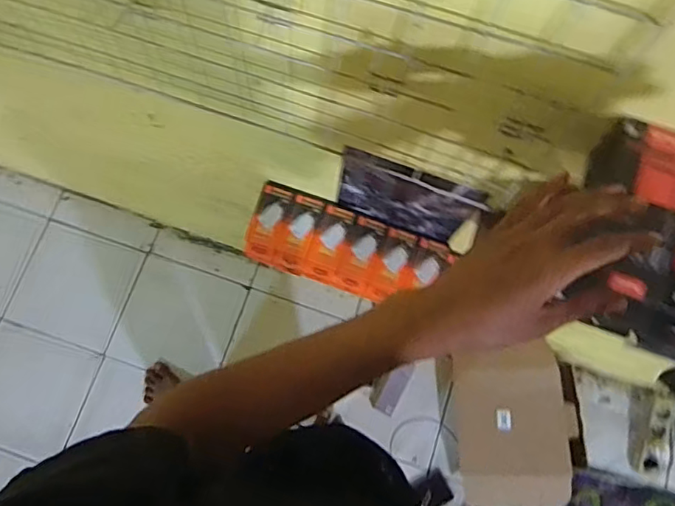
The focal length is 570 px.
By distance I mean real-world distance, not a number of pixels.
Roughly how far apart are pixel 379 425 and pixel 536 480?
15.34 inches

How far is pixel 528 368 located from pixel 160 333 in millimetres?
952

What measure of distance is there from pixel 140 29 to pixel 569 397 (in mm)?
1268

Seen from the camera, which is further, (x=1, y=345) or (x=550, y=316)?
(x=1, y=345)

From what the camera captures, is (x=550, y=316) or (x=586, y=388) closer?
(x=550, y=316)

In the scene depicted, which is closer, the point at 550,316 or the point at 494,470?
the point at 550,316

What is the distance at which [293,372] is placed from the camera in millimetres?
446

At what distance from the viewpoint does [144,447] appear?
1.226 ft

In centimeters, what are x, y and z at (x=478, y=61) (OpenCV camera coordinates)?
(12.5, -17.0, 51.3)

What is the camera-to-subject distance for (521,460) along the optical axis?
4.546 feet

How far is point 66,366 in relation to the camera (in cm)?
150.0

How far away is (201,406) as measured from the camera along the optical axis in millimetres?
443

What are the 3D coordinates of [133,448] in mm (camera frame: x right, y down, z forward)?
(-133, 127, 367)

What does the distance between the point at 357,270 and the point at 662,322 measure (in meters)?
0.534

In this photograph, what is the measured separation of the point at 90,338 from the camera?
151.3 cm

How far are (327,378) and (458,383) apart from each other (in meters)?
1.093

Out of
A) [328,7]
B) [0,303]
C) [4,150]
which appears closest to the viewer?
[328,7]

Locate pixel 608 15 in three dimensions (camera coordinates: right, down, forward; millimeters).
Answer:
(201, -177, 433)

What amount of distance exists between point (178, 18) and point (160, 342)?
110.6cm

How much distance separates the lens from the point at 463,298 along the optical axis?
42.1 centimetres

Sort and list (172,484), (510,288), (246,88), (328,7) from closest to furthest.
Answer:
(172,484) → (510,288) → (328,7) → (246,88)

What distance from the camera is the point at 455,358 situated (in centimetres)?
146.5

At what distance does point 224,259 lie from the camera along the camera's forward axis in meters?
1.573
